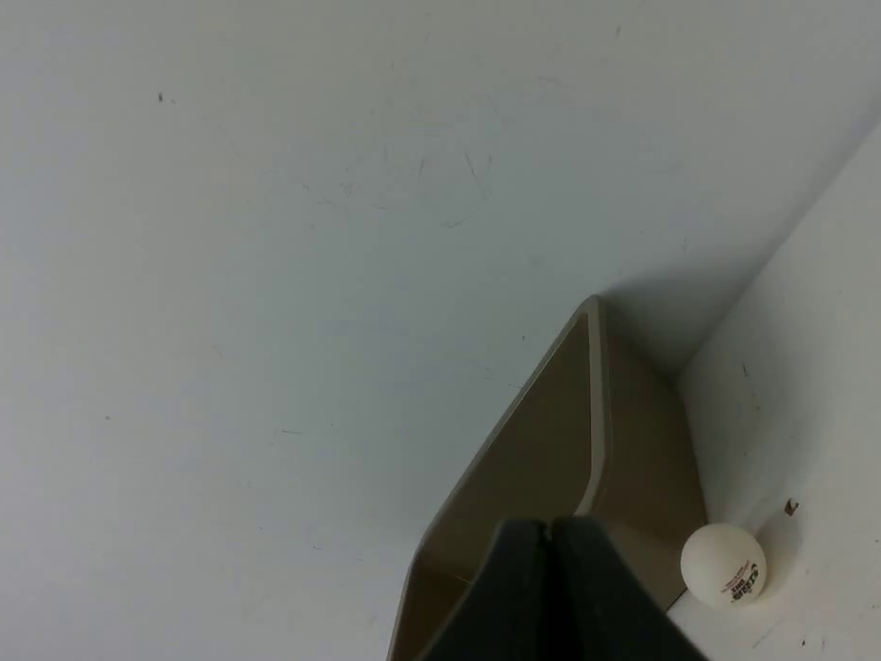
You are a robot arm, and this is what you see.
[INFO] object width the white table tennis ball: 4 cm.
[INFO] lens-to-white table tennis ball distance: 41 cm.
